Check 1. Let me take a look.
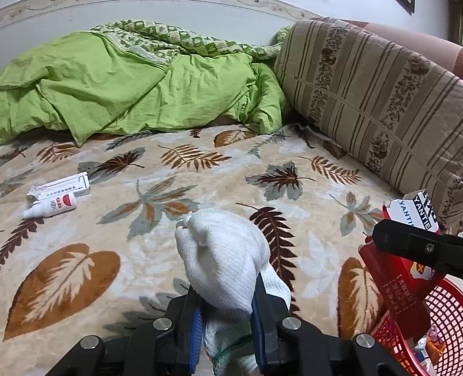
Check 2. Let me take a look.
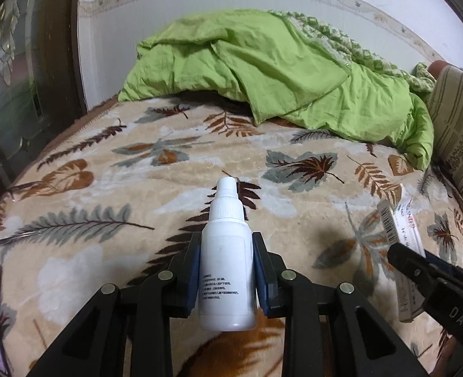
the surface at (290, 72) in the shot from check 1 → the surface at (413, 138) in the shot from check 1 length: 45.9 centimeters.
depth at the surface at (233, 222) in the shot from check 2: 10.5 centimeters.
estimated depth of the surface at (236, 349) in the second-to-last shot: 8.9 centimeters.
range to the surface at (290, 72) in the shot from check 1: 74.0 centimeters.
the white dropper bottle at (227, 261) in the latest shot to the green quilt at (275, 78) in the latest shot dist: 43.1 centimeters.
